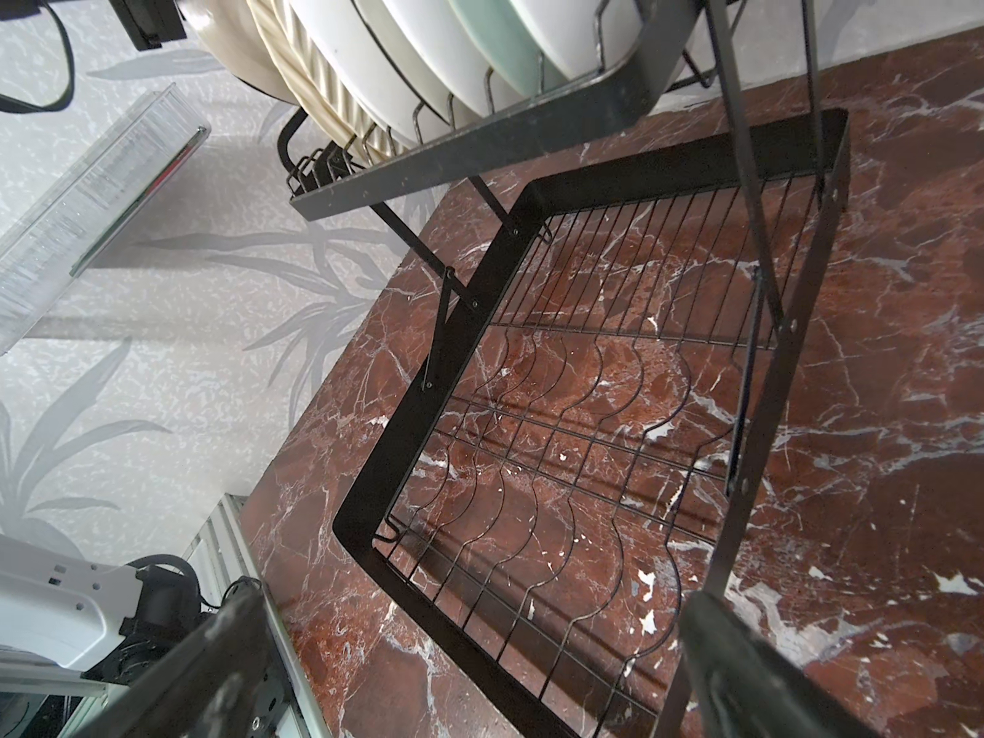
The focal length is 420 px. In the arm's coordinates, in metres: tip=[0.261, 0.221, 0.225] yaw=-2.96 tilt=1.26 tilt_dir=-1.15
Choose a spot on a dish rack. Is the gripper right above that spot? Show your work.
Dish rack: pixel (555, 490)
Spot straight below the gripper: (707, 701)
Gap right in the image ≈ -0.072 m
Gap up in the image ≈ 0.133 m
Image right, in the arm's axes = (cos(yaw), sin(yaw)) = (cos(-2.96), sin(-2.96)) = (-0.984, -0.181)
Image up, in the arm's axes = (-sin(yaw), cos(yaw)) = (0.181, -0.984)
Move = gap right · image right + gap up · image up = -0.072 · (-0.984, -0.181) + 0.133 · (0.181, -0.984) = (0.095, -0.118) m
Target = tip + move = (0.261, 0.221) + (0.095, -0.118) = (0.356, 0.103) m
Length of the move = √(0.095² + (-0.118)²) = 0.151 m
Lined up (within 0.02 m)? 0.151 ≥ 0.02, so no
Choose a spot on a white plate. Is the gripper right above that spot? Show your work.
White plate: pixel (440, 47)
Spot straight below the gripper: (707, 701)
Gap right in the image ≈ 0.030 m, after correcting for the viewing angle (in raw pixels, the point is left of the landing spot)
Gap up in the image ≈ 0.146 m
Image right, in the arm's axes = (cos(yaw), sin(yaw)) = (cos(-2.96), sin(-2.96)) = (-0.984, -0.181)
Image up, in the arm's axes = (-sin(yaw), cos(yaw)) = (0.181, -0.984)
Move = gap right · image right + gap up · image up = 0.030 · (-0.984, -0.181) + 0.146 · (0.181, -0.984) = (-0.003, -0.149) m
Target = tip + move = (0.261, 0.221) + (-0.003, -0.149) = (0.258, 0.072) m
Length of the move = √((-0.003)² + (-0.149)²) = 0.149 m
Lined up (within 0.02 m)? 0.149 ≥ 0.02, so no
